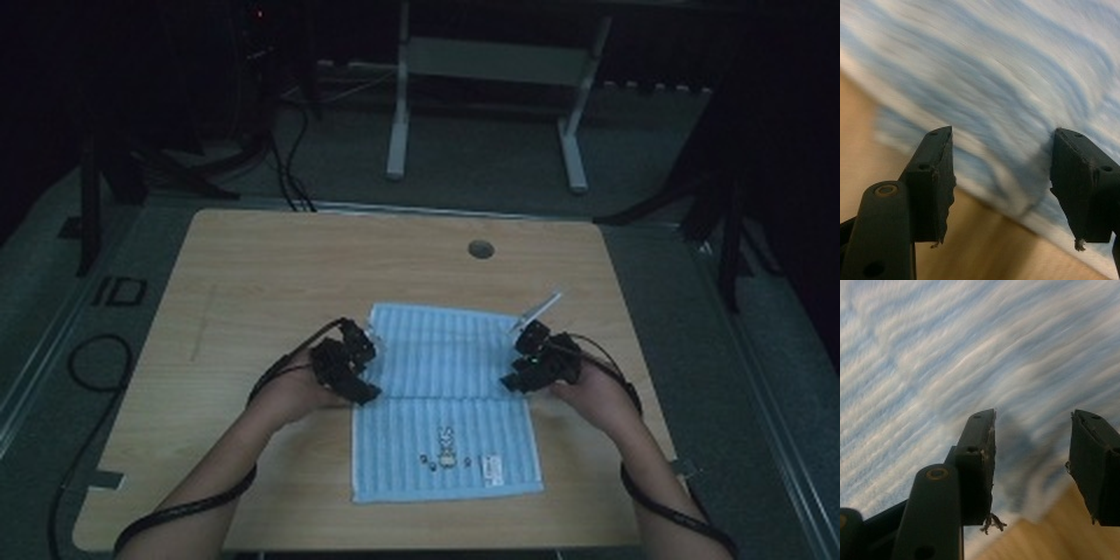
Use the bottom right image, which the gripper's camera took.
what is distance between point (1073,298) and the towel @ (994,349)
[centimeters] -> about 5.0 cm
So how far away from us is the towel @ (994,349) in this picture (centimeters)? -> about 13.5 cm
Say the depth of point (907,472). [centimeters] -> about 13.5 cm
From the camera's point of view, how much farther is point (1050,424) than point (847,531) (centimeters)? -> about 7.0 cm
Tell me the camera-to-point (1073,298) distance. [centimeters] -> about 13.2 cm
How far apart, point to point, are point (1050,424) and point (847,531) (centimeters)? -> about 9.7 cm
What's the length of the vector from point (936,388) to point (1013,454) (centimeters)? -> about 5.2 cm
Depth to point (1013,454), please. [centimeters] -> about 13.0 cm
